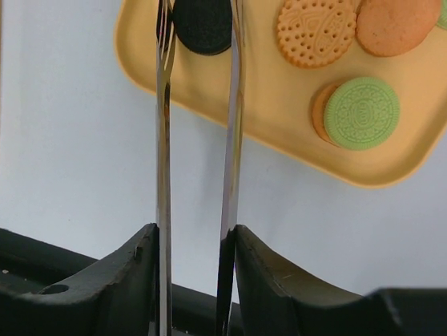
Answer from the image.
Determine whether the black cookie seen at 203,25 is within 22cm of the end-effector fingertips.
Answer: Yes.
